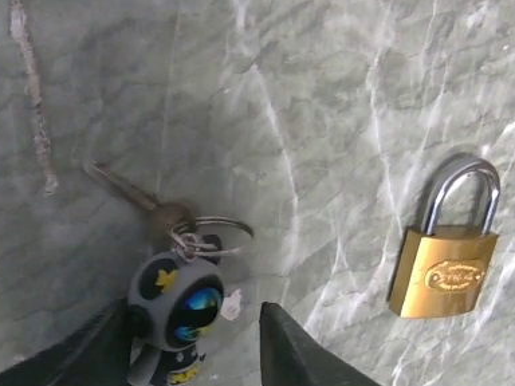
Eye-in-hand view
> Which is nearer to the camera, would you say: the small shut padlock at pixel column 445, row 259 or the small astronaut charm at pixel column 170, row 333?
The small astronaut charm
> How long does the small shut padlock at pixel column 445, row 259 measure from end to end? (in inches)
2.3 inches
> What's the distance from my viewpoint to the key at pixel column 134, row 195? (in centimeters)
14.0 centimeters
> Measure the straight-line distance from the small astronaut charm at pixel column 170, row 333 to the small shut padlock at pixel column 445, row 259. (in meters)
0.103 meters
